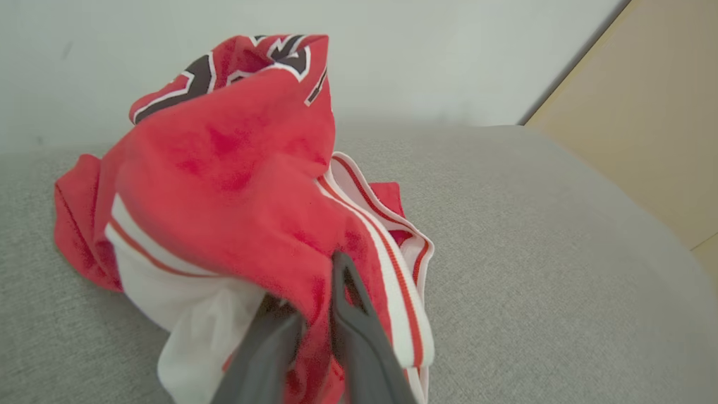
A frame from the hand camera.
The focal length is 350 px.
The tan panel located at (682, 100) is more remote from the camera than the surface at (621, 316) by 48.4 cm.
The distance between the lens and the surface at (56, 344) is 11.2 cm.
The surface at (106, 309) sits 12.6 cm from the camera.
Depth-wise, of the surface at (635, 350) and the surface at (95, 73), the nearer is the surface at (635, 350).
